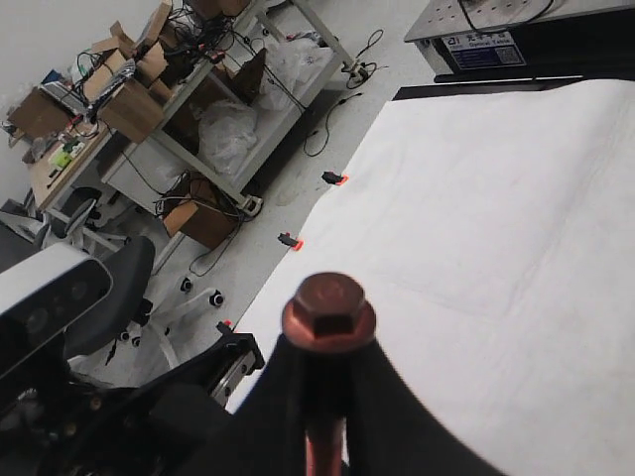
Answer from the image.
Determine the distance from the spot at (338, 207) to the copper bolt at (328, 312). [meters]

0.65 meters

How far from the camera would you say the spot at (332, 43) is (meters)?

2.90 meters

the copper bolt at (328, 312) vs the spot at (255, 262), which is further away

the spot at (255, 262)

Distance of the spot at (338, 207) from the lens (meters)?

0.75 meters

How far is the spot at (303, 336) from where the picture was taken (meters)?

0.10 meters

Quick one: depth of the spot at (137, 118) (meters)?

2.22 meters

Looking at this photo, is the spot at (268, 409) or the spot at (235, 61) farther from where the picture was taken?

the spot at (235, 61)

